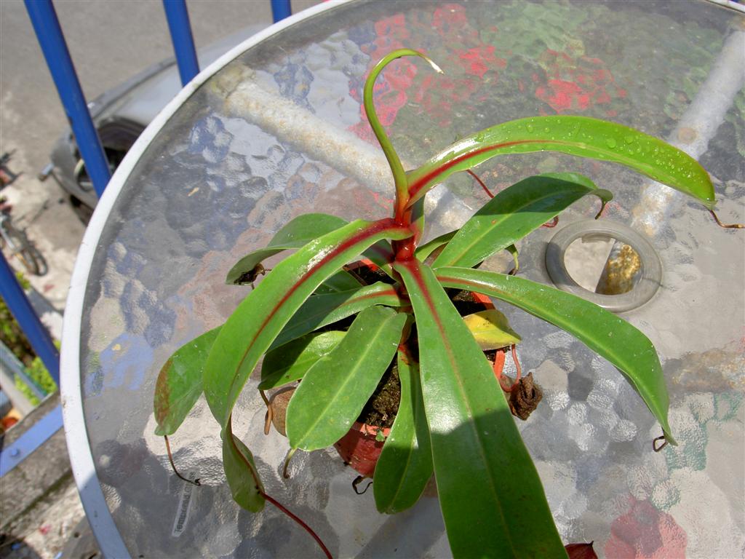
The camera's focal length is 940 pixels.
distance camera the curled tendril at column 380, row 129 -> 18.9 in
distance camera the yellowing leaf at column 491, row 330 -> 22.1 in
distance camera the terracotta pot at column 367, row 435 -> 21.8 in
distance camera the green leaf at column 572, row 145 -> 19.2 in
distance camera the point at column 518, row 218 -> 21.7 in
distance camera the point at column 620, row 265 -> 28.6 in
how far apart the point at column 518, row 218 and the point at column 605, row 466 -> 7.1 in
